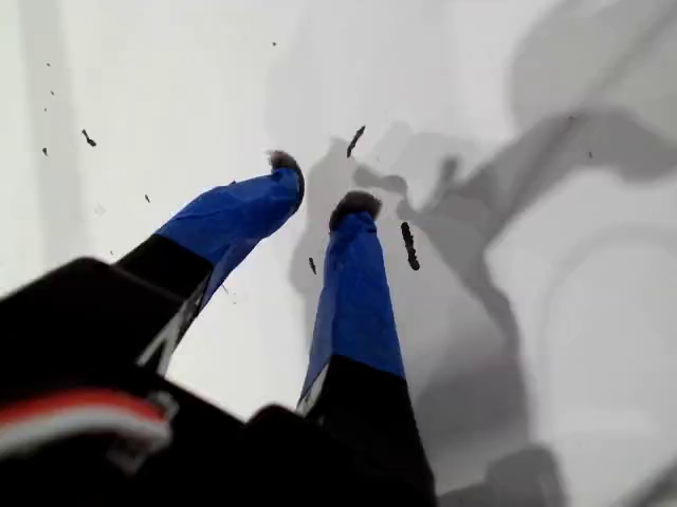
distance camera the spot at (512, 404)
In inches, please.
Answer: I'd estimate 6.6 in.
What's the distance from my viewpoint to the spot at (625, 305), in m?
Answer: Roughly 0.144 m from the viewpoint.
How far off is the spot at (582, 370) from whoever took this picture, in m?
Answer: The camera is 0.155 m from the spot at (582, 370).
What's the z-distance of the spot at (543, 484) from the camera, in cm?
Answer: Approximately 17.0 cm.
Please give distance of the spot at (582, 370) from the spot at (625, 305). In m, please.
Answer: Straight line: 0.024 m.
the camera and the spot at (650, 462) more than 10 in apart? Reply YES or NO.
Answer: NO
